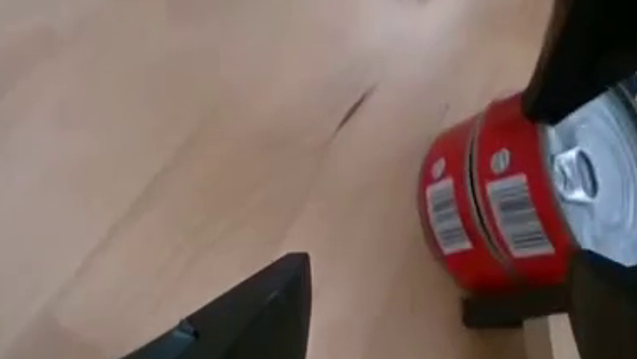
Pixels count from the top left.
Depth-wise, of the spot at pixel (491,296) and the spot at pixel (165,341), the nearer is the spot at pixel (165,341).
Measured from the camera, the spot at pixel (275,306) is 84 mm away.
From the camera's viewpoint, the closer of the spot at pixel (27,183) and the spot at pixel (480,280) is the spot at pixel (27,183).
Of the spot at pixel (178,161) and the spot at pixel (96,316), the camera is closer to the spot at pixel (96,316).
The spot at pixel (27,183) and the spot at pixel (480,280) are 165 mm apart.
